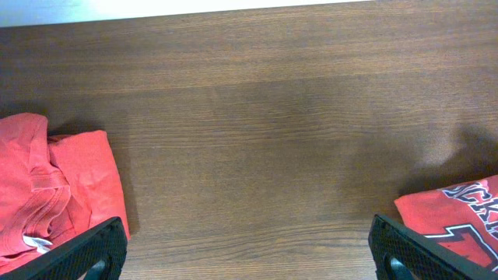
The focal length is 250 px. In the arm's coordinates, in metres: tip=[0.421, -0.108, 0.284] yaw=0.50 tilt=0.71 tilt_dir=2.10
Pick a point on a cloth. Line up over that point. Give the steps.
Cloth: pixel (61, 190)
Where the gripper would land: (253, 212)
Gap right in the picture ≈ -0.277 m
Gap up in the picture ≈ 0.026 m
Picture right, in the arm's axes = (cos(yaw), sin(yaw)) = (cos(0.50), sin(0.50)) = (0.878, 0.479)
Picture up, in the arm's axes = (-sin(yaw), cos(yaw)) = (-0.479, 0.878)
Move = gap right × picture right + gap up × picture up = -0.277 × (0.878, 0.479) + 0.026 × (-0.479, 0.878) = (-0.256, -0.110) m
New position = tip + move = (0.421, -0.108) + (-0.256, -0.110) = (0.165, -0.218) m
Length of the move = √((-0.256)² + (-0.110)²) = 0.279 m
Already lined up (within 0.02 m)? 0.279 ≥ 0.02, so no
